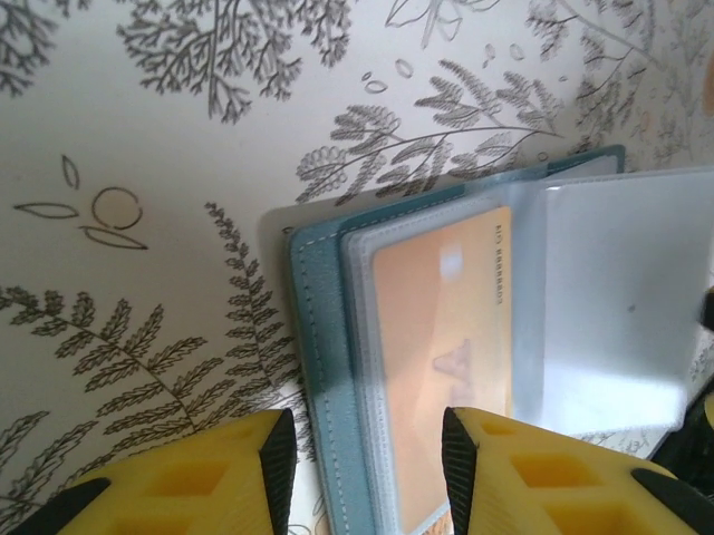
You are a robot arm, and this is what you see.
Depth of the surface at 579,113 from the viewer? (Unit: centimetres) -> Looks like 16.1 cm.
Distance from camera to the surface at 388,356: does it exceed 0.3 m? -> no
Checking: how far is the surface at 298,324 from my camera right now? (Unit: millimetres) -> Estimated at 96 mm.
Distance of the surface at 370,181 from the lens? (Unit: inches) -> It's about 4.2 in away.
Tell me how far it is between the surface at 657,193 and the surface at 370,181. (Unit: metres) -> Roughly 0.088 m in a straight line.
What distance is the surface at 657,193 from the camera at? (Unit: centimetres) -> Approximately 12.8 cm.
